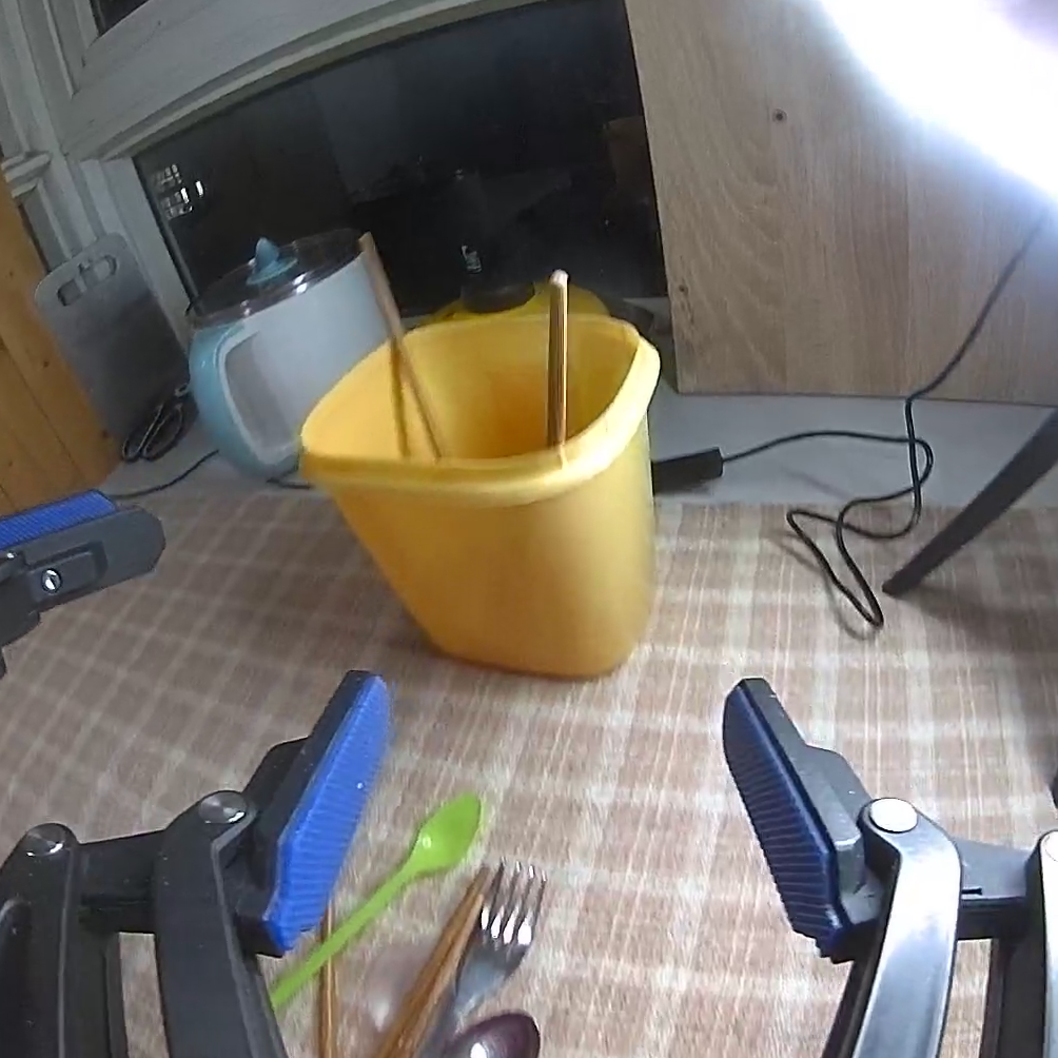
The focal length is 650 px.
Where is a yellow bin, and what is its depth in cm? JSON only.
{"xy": [517, 551], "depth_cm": 24.3}
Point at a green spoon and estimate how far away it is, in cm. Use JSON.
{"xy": [447, 831], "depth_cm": 25.6}
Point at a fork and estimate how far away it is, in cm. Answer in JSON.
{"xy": [511, 908], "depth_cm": 22.8}
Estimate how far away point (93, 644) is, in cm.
40.0
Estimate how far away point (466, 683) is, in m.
0.322
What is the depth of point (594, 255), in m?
0.559
